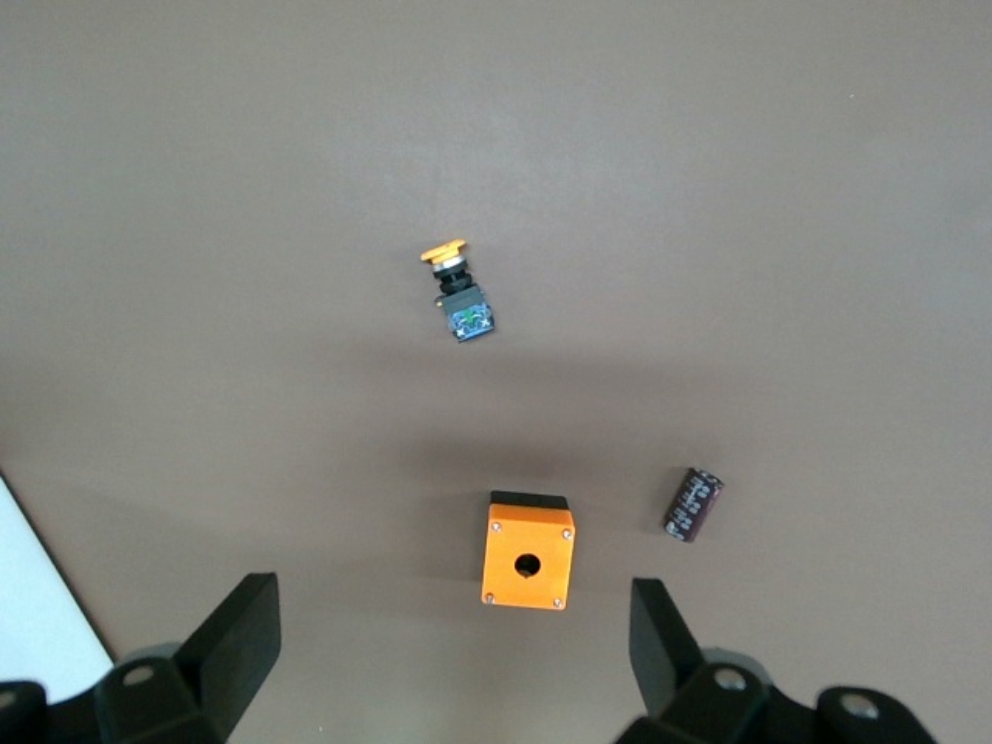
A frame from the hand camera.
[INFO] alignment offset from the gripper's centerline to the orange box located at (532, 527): right by 2 in; down by 4 in
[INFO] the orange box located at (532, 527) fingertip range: 13 in
